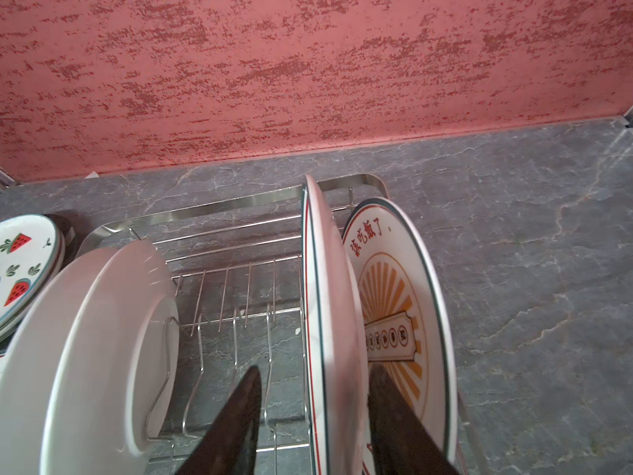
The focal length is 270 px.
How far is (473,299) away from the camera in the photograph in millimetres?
288

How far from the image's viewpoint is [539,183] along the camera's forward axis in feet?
1.15

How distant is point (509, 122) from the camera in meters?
0.43

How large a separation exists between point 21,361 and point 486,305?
1.173ft

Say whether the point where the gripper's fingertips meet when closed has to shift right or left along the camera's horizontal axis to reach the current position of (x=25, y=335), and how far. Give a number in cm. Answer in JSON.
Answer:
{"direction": "left", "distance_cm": 14.7}

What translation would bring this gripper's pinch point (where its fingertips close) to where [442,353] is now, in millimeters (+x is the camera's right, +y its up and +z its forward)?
(55, 4, 17)

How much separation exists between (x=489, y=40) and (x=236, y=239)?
0.41 m

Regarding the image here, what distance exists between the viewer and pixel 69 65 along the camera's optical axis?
1.240ft

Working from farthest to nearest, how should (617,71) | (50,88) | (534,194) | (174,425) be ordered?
(50,88)
(617,71)
(534,194)
(174,425)

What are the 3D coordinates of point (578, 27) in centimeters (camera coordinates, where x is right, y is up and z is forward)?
(32.1, 24.2, 32.8)

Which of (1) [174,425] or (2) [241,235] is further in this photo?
(2) [241,235]

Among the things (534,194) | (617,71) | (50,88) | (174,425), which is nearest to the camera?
(174,425)

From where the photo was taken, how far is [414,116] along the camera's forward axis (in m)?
0.43

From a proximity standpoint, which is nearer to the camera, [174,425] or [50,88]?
[174,425]

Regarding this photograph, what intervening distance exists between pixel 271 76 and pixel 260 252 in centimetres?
23.9

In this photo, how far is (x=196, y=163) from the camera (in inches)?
20.08

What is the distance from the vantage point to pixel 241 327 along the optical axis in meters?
0.31

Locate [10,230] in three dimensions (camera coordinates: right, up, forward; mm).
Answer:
(-493, 10, 417)

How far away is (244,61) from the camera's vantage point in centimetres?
36.6

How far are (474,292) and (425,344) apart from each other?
0.657ft

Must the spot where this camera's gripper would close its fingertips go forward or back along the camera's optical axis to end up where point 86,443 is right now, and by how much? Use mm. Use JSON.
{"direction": "forward", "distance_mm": 48}

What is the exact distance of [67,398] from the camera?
136 millimetres

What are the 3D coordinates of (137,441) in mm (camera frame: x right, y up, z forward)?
(-120, -128, 179)

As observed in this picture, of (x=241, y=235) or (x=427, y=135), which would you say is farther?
(x=427, y=135)

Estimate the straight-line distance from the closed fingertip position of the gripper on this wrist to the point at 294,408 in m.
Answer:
0.20

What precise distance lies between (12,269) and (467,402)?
1.948 feet

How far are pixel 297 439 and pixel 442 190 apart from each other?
0.33m
